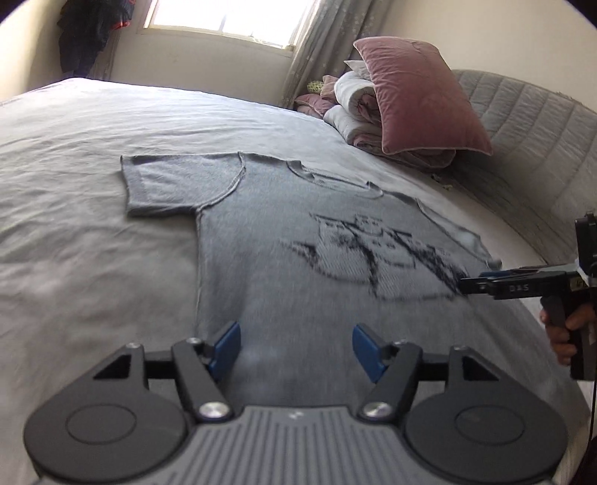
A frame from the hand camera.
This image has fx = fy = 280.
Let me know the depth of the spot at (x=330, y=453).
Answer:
I'd estimate 4.7 cm.
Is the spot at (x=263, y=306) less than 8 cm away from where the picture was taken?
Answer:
no
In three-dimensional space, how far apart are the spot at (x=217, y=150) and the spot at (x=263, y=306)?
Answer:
Looks like 33.1 cm.
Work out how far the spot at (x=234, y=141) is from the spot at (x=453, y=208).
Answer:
approx 56.0 cm
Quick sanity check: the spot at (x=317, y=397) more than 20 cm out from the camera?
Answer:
no
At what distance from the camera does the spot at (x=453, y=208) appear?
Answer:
Approximately 64.1 cm.
